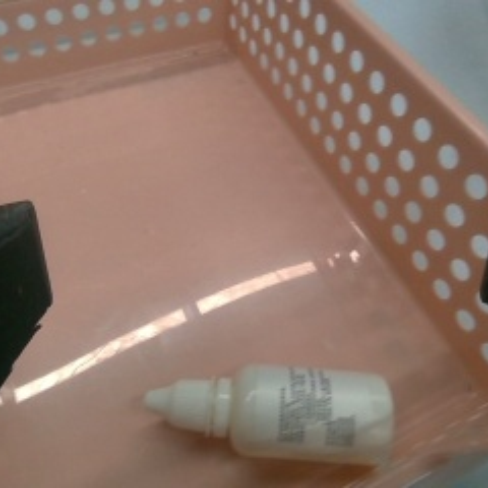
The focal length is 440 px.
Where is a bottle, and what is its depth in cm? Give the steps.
Location: (306, 413)
Endpoints: (144, 400), (394, 421)
Span in pixels = sqrt((394 - 144)**2 + (421 - 400)**2) = 251 px
Physical span ~ 8.5 cm
Distance from the camera = focal length * physical span / span in pixels = 440 * 8.5 / 251 = 14.9 cm
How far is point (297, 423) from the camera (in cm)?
14.1
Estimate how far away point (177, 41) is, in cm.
28.6
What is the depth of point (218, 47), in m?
0.295
